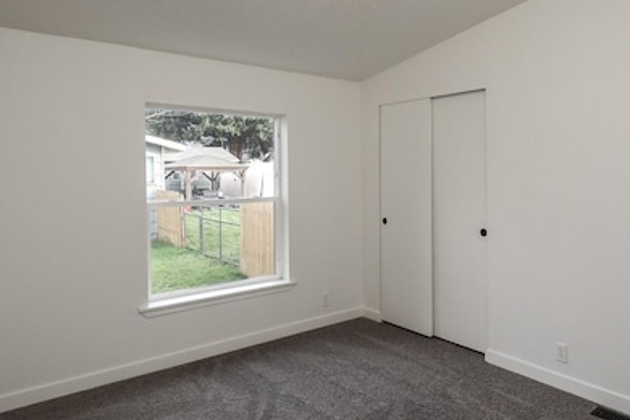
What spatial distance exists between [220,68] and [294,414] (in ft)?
8.41

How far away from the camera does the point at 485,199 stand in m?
3.52

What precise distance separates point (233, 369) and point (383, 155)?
7.26ft

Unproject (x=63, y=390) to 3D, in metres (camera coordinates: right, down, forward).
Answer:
(-1.60, 1.14, 3.30)

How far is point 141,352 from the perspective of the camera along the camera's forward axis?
3579mm

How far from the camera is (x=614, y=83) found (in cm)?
259

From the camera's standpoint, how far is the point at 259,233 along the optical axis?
4.23 meters

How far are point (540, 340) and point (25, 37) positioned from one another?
153 inches

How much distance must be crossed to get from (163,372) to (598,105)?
11.4 feet

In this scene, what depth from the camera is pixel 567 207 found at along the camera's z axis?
2.90 metres

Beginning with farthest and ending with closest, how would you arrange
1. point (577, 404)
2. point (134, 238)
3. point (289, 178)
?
point (289, 178)
point (134, 238)
point (577, 404)

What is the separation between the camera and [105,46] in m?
3.25

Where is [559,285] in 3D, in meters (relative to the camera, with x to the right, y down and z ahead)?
(1.63, 0.50, 3.00)

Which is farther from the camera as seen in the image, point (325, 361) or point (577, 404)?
point (325, 361)

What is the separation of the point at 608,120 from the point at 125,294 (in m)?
3.41

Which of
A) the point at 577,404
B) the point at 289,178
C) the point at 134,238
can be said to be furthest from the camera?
the point at 289,178

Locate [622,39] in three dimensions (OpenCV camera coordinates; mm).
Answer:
(1848, -1021, 2539)

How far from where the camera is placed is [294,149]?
4.19m

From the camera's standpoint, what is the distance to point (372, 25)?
330cm

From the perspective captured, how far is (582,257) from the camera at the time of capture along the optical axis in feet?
9.36

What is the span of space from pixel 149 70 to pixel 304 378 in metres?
2.46

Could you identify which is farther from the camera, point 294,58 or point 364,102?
point 364,102
